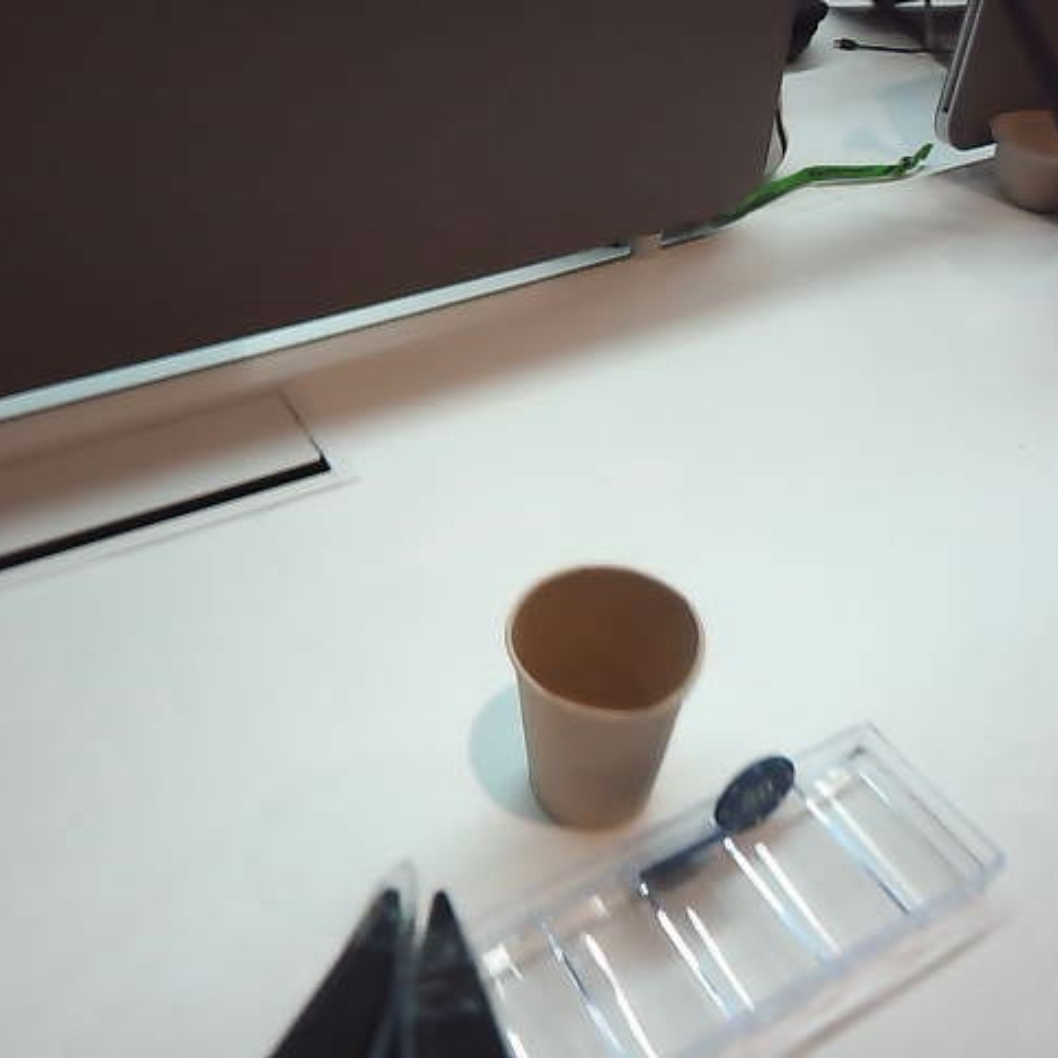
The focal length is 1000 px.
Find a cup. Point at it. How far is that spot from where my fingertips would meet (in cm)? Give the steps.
Where the fingertips would meet: pixel (410, 932), depth ~ 9.5 cm
Cup: pixel (605, 640), depth ~ 40.9 cm
Forward = object depth - fingertip depth = 40.9 - 9.5 = 31.4 cm
Right of the fingertips ~ 4.9 cm
Down from the fingertips ~ 0.7 cm
Distance = sqrt(forward**2 + right**2 + down**2) = sqrt(31.4**2 + 4.9**2 + 0.7**2) = 31.8 cm
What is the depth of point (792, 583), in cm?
51.6
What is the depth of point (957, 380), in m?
0.654
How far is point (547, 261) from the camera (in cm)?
72.4
